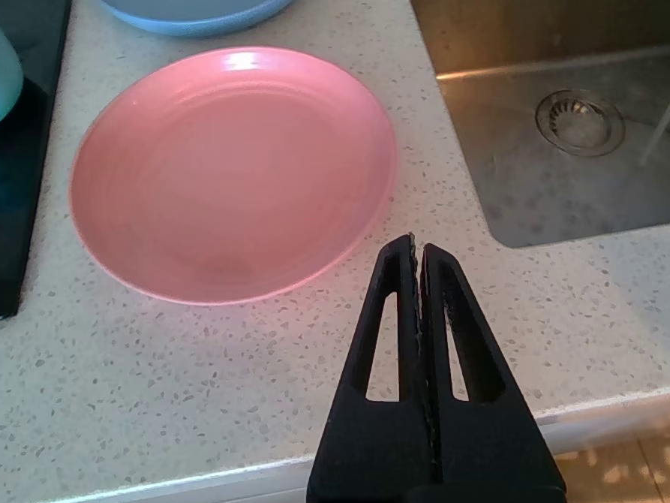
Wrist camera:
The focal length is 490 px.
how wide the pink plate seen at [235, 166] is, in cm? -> 20.5 centimeters
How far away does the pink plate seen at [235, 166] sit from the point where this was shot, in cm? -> 34.6 centimeters
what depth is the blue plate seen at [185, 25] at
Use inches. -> 15.0 inches
